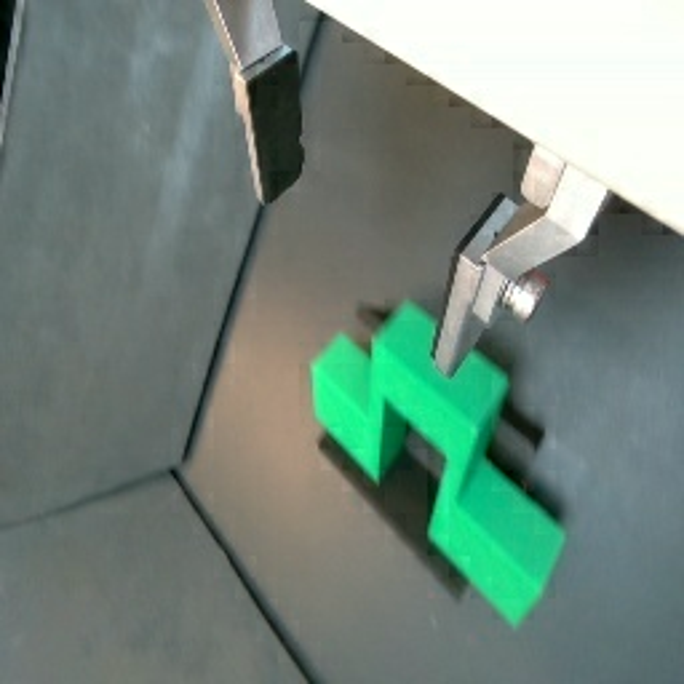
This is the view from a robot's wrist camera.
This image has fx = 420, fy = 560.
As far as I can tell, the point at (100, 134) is 34.4 cm from the camera.
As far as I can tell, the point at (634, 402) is 23.0 cm from the camera.
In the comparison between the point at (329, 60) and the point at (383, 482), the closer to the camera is the point at (383, 482).
